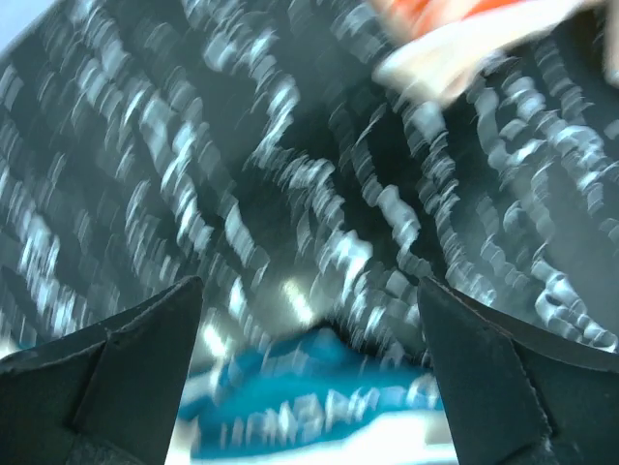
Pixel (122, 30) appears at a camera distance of 36.3 centimeters.
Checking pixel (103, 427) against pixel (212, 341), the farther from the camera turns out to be pixel (212, 341).
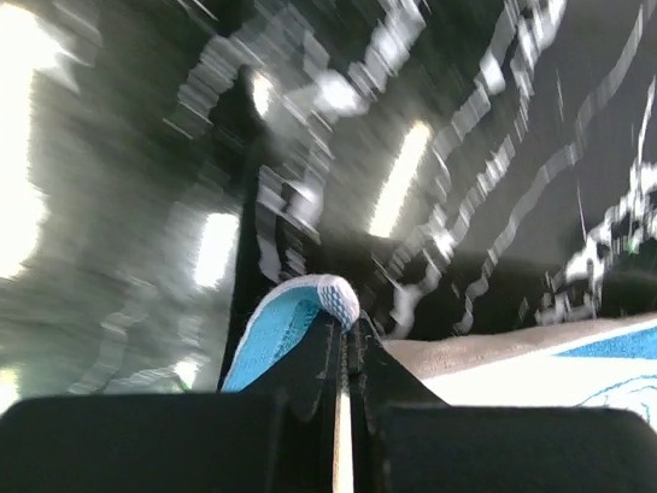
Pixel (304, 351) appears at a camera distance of 10.1 centimeters.
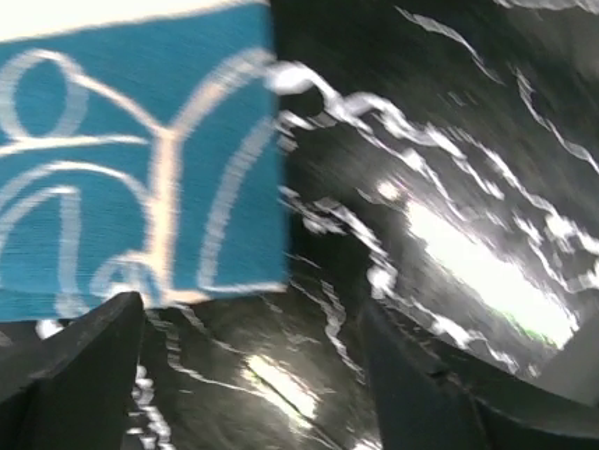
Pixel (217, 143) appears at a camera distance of 24.4 centimeters.
